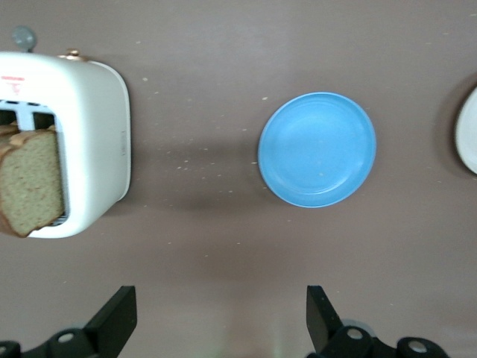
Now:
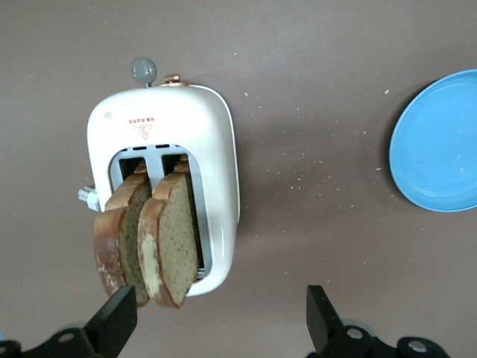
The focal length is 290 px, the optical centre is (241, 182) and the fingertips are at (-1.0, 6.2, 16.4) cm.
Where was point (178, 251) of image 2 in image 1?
[29, 191]
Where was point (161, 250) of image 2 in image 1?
[1, 183]
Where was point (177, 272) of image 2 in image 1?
[23, 207]
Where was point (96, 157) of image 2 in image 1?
out of view
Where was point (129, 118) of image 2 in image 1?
[3, 74]
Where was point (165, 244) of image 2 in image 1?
[8, 179]
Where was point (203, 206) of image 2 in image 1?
[64, 161]
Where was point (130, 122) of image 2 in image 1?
[4, 78]
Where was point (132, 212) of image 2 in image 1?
out of view
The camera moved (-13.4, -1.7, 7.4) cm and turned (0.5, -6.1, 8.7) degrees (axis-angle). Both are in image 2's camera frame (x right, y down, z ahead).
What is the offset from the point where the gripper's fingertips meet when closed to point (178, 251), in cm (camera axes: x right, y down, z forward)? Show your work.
In image 1: (29, 191)
Lens distortion: small
Corrected for the turn = (29, 191) rotated by (-0.5, 6.1, -8.7) degrees = (77, 220)
Shift in x = 77 - 178 = -101 px
Pixels from centre = 77 - 241 = -164 px
Depth = (focal length · move right - pixels from centre · move ahead) / shift = (290 · (-13.4) - (-164) · 7.4) / (-101) = (-3886 - (-1213.6)) / (-101) = -2672.4 / (-101) = 26.5 cm
Right of the camera = (x - centre x) · depth / focal length = (178 - 241) · 26.5 / 290 = -5.8 cm
Down from the camera = (y - centre y) · depth / focal length = (251 - 182) · 26.5 / 290 = 6.3 cm
Offset = (right, down, depth) - fingertips = (-5.8, 6.3, 26.5) - (-1.0, 6.2, 16.4) = (-4.8, 0.1, 10.1) cm
Would the fingertips close on that exact spot? no
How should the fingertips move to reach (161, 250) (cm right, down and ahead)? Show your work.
In image 1: (1, 183)
Lens distortion: small
Corrected for the turn = (1, 183) rotated by (-0.5, 6.1, -8.7) degrees = (52, 217)
Shift in x = 52 - 161 = -109 px
Pixels from centre = 52 - 241 = -189 px
Depth = (focal length · move right - pixels from centre · move ahead) / shift = (290 · (-13.4) - (-189) · 7.4) / (-109) = (-3886 - (-1398.6)) / (-109) = -2487.4 / (-109) = 22.8 cm
Right of the camera = (x - centre x) · depth / focal length = (161 - 241) · 22.8 / 290 = -6.3 cm
Down from the camera = (y - centre y) · depth / focal length = (250 - 182) · 22.8 / 290 = 5.3 cm
Offset = (right, down, depth) - fingertips = (-6.3, 5.3, 22.8) - (-1.0, 6.2, 16.4) = (-5.3, -0.9, 6.4) cm
Would the fingertips close on that exact spot? no
